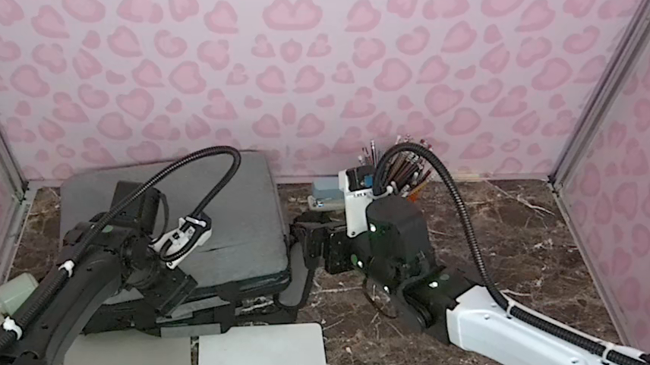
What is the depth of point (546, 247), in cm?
111.5
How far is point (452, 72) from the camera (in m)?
1.075
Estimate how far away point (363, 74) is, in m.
1.080
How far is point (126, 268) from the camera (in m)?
0.653
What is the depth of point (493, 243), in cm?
112.5
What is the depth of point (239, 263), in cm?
98.0
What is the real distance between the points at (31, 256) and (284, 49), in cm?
63.1
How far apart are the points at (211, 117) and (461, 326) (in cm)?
71.0
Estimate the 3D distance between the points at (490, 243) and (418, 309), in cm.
56.8
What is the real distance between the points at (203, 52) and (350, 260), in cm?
51.5
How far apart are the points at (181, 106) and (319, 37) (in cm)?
30.1
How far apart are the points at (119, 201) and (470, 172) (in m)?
0.854
